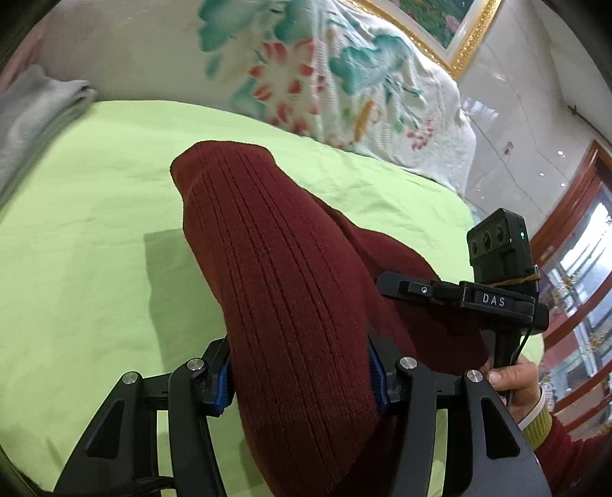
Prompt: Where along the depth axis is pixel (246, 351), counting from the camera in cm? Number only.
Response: 7.9

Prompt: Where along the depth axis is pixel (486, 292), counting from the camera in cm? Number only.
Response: 12.3

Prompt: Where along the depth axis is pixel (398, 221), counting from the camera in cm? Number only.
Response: 45.3

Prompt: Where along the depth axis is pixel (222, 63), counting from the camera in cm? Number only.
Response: 31.6

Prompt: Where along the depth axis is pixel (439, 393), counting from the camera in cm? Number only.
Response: 6.4

